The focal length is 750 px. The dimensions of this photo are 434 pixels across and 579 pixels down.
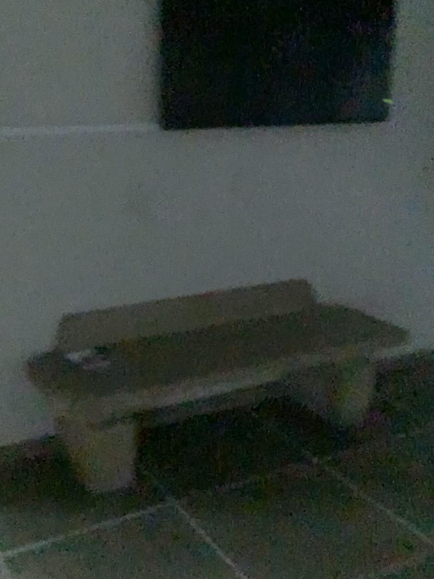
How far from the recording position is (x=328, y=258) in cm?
391

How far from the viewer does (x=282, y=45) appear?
3.36m

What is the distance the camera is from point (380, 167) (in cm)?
393

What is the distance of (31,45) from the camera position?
286cm

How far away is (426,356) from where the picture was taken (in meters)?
4.40

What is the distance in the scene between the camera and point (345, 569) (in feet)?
8.74

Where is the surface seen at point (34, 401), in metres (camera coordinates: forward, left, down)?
(3.26, 0.79, 0.48)

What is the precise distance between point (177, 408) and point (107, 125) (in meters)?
1.21

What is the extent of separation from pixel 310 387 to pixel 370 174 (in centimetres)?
113

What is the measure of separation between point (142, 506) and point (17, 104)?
1642 millimetres

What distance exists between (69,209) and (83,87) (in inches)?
20.2

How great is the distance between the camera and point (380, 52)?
3645 mm

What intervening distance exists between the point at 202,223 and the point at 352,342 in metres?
0.87

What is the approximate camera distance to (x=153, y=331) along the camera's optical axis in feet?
11.2

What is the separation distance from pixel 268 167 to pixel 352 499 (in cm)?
151

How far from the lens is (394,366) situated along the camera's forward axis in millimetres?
4303

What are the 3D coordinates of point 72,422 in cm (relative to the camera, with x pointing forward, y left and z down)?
(294, 56, 51)

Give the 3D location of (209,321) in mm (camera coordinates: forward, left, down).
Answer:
(3537, 37, 147)
